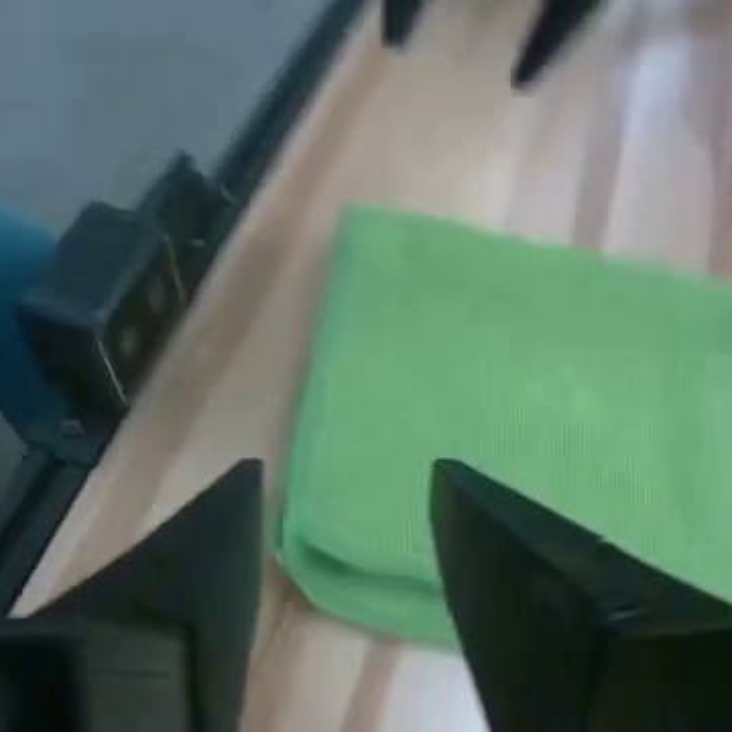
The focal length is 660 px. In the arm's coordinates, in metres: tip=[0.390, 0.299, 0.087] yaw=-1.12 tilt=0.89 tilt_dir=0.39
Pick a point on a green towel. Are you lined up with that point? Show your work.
Green towel: at (696, 409)
Where the gripper would land, going straight down: (292, 603)
Offset right in the picture ≈ 0.149 m
Offset up in the picture ≈ 0.071 m
Picture right, in the arm's axes = (cos(yaw), sin(yaw)) = (cos(-1.12), sin(-1.12)) = (0.436, -0.900)
Picture up, in the arm's axes = (-sin(yaw), cos(yaw)) = (0.900, 0.436)
Move = offset right · picture right + offset up · picture up = 0.149 · (0.436, -0.900) + 0.071 · (0.900, 0.436) = (0.129, -0.103) m
New position = tip + move = (0.390, 0.299) + (0.129, -0.103) = (0.519, 0.196) m
Length of the move = √(0.129² + (-0.103)²) = 0.165 m
Lined up (within 0.02 m)? 0.165 ≥ 0.02, so no
